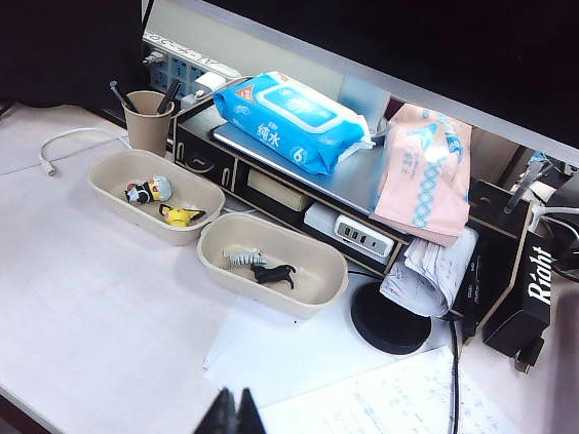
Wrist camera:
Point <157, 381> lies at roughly 48.3cm from the camera.
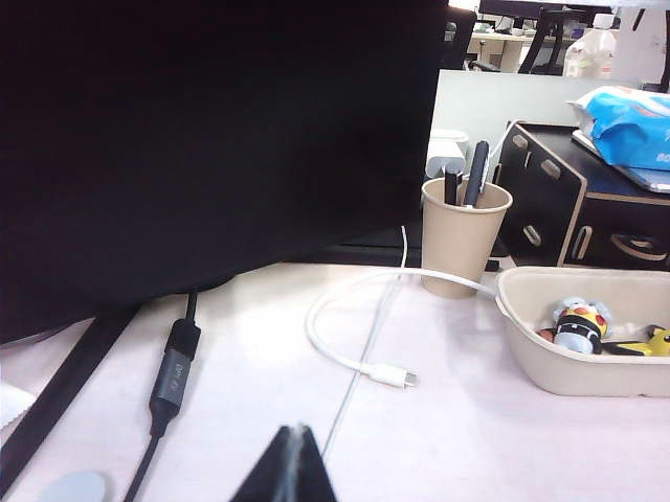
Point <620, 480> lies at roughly 27.3cm from the camera.
